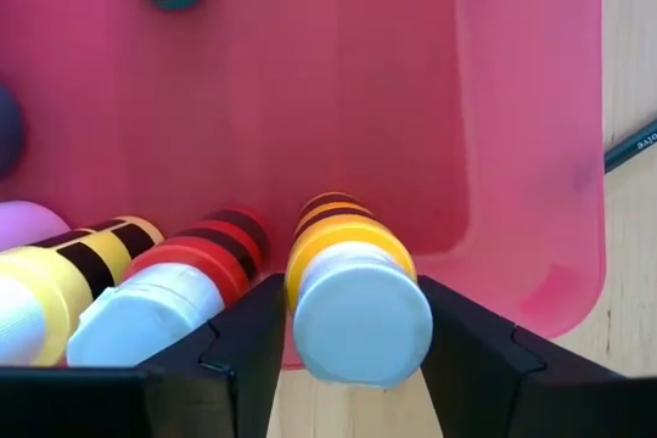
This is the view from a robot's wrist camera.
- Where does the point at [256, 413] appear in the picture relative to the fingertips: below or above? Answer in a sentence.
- The point at [256, 413] appears below the fingertips in the picture.
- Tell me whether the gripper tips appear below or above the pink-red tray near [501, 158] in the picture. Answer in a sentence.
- In the picture, the gripper tips are below the pink-red tray near [501, 158].
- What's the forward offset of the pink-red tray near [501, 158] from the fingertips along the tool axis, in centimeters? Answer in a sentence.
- Counting only the direction the gripper points, the pink-red tray near [501, 158] is ahead of the jaw tips by 7.2 cm.
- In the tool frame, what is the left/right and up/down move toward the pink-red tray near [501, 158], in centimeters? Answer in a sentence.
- To center the pink-red tray near [501, 158] on the tool axis, the gripper moves 7.2 cm to the right and 2.4 cm up.
